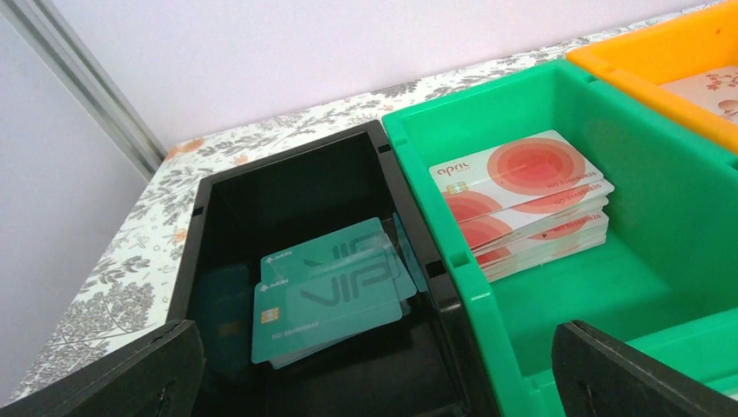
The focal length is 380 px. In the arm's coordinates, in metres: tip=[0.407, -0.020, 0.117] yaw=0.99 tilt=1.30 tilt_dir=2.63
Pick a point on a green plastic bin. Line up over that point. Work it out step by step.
Green plastic bin: at (649, 286)
Spot straight below the gripper: below the picture
Offset right in the picture ≈ 0.119 m
Offset up in the picture ≈ 0.071 m
Picture right, in the arm's axes = (cos(yaw), sin(yaw)) = (cos(0.99), sin(0.99)) = (0.549, 0.836)
Picture up, in the arm's axes = (-sin(yaw), cos(yaw)) = (-0.836, 0.549)
Move = offset right × picture right + offset up × picture up = 0.119 × (0.549, 0.836) + 0.071 × (-0.836, 0.549) = (0.006, 0.138) m
New position = tip + move = (0.407, -0.020) + (0.006, 0.138) = (0.413, 0.118) m
Length of the move = √(0.006² + 0.138²) = 0.138 m
Already lined up (within 0.02 m)? 0.138 ≥ 0.02, so no
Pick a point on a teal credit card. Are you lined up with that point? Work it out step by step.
Teal credit card: at (311, 312)
Spot straight below the gripper: below the picture
Offset right in the picture ≈ -0.062 m
Offset up in the picture ≈ 0.074 m
Picture right, in the arm's axes = (cos(yaw), sin(yaw)) = (cos(0.99), sin(0.99)) = (0.549, 0.836)
Picture up, in the arm's axes = (-sin(yaw), cos(yaw)) = (-0.836, 0.549)
Move = offset right × picture right + offset up × picture up = -0.062 × (0.549, 0.836) + 0.074 × (-0.836, 0.549) = (-0.096, -0.011) m
New position = tip + move = (0.407, -0.020) + (-0.096, -0.011) = (0.311, -0.031) m
Length of the move = √((-0.096)² + (-0.011)²) = 0.097 m
Lined up (within 0.02 m)? 0.097 ≥ 0.02, so no
